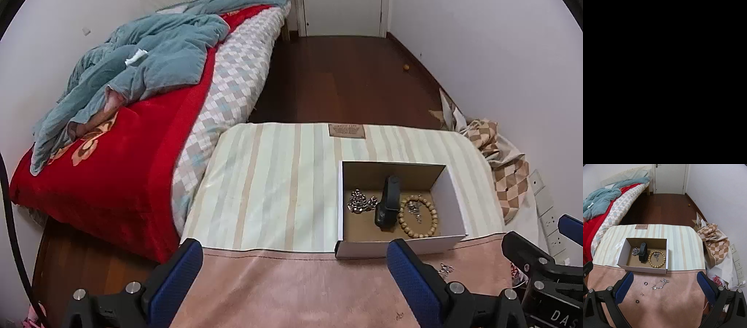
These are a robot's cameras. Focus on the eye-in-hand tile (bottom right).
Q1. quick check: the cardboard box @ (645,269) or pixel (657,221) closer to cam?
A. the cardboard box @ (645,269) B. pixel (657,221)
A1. A. the cardboard box @ (645,269)

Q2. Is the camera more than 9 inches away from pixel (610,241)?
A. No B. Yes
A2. B. Yes

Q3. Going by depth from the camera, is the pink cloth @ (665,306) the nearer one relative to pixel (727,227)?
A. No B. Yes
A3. B. Yes

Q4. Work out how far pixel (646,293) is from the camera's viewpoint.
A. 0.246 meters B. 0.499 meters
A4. A. 0.246 meters

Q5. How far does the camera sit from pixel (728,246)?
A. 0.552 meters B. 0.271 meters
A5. A. 0.552 meters

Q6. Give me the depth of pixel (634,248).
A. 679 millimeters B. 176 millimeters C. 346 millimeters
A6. C. 346 millimeters

